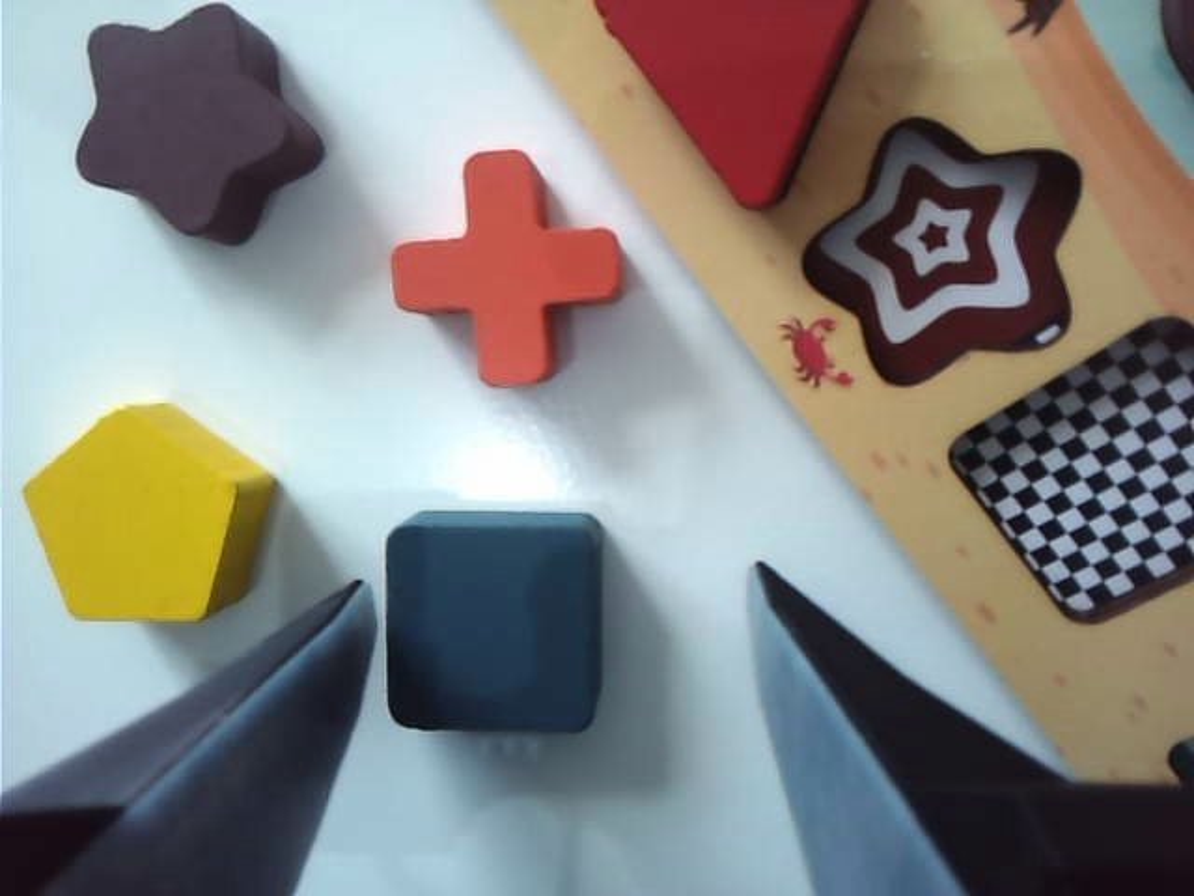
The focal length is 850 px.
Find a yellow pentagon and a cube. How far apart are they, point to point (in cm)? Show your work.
Yellow pentagon: at (148, 510), depth ~ 14.3 cm
Cube: at (495, 622), depth ~ 14.0 cm
Gap in the image plane ~ 6.1 cm
Depth gap = 14.3 - 14.0 = 0.3 cm
Straight-line distance = sqrt(gap in the image plane**2 + depth gap**2) = sqrt(6.1**2 + 0.3**2) = 6.1 cm
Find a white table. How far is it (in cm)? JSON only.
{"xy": [616, 469], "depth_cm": 14.9}
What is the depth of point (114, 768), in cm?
6.9
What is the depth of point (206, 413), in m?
0.155
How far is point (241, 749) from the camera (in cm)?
8.0
